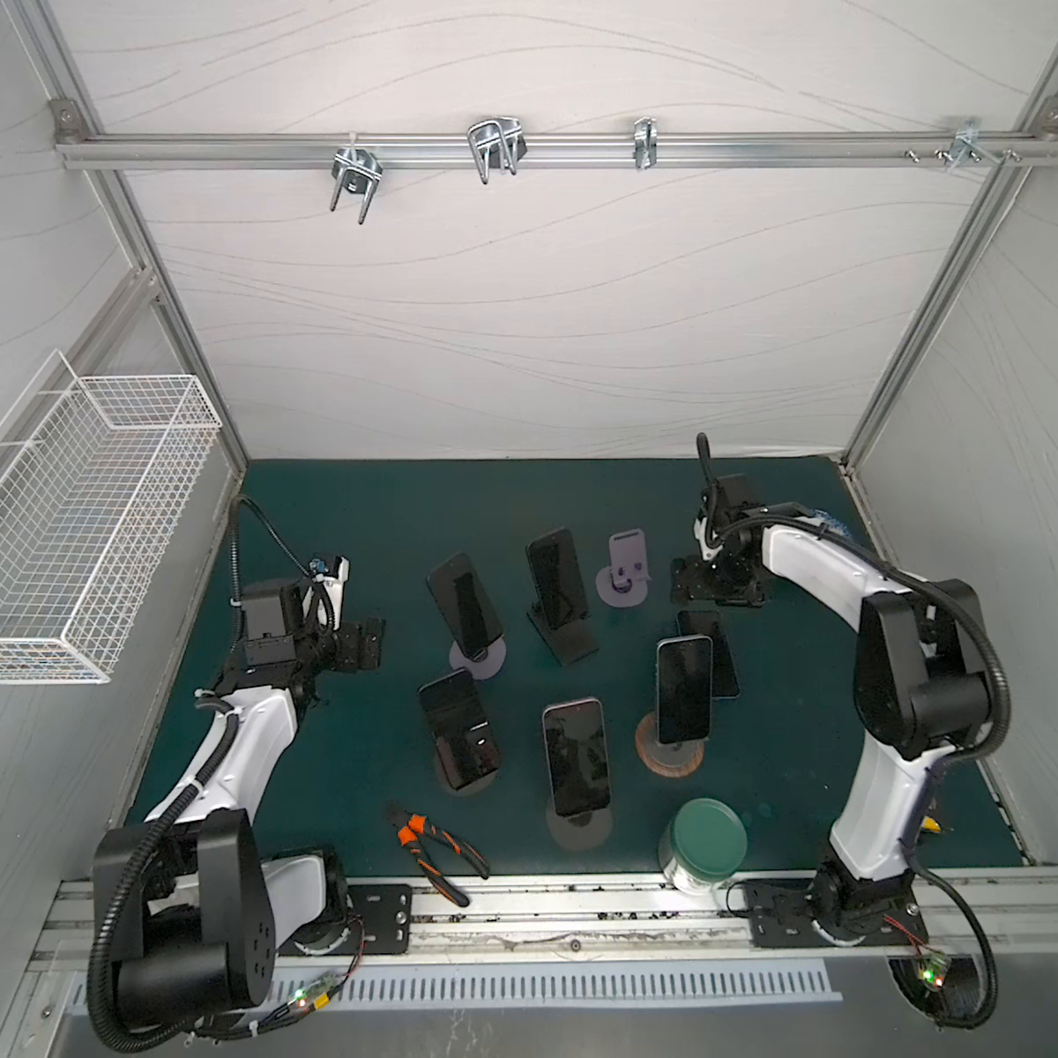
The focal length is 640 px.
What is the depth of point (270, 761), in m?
0.560
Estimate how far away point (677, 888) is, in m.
0.772
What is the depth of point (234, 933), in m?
0.410
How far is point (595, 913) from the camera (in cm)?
76.8
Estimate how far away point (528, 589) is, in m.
0.919
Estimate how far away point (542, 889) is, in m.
0.787
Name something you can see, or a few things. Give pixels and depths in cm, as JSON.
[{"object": "orange black pliers", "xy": [413, 829], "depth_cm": 81.0}, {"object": "lilac phone stand", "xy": [624, 583], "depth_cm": 100.7}, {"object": "green lid jar", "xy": [704, 838], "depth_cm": 71.4}, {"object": "black square phone stand", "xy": [569, 636], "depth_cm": 99.3}, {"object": "white slotted cable duct", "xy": [724, 980], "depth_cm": 72.1}]
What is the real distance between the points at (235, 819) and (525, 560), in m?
0.531
